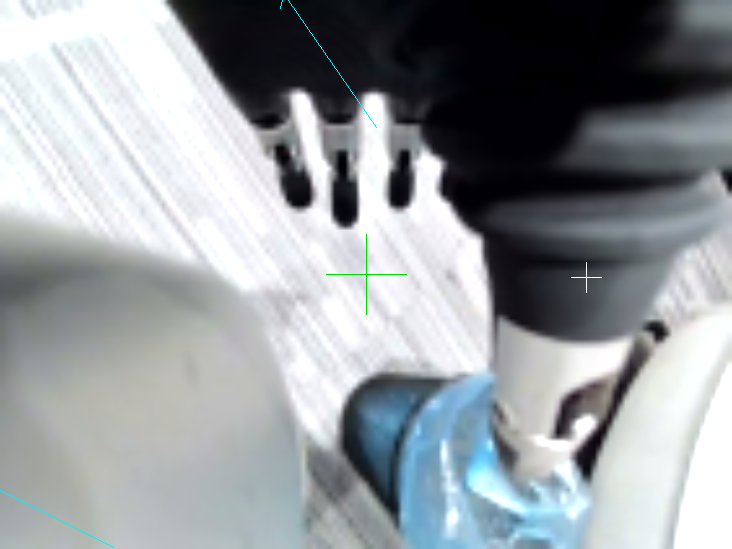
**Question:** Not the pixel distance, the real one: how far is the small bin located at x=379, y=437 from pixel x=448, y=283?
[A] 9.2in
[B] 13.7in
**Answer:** [B] 13.7in

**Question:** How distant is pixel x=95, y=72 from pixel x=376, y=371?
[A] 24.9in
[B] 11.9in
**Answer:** [A] 24.9in

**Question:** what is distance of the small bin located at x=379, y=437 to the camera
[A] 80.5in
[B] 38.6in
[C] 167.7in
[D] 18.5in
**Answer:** [D] 18.5in

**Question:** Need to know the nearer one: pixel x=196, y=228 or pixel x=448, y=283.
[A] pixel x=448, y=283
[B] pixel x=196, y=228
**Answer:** [B] pixel x=196, y=228

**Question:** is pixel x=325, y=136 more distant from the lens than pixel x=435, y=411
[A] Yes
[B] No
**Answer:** [B] No

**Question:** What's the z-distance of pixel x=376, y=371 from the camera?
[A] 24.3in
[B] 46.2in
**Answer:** [A] 24.3in

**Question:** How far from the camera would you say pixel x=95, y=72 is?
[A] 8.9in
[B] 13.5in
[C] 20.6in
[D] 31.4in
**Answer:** [C] 20.6in

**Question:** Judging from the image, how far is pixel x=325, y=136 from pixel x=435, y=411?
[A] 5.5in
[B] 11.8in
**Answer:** [B] 11.8in

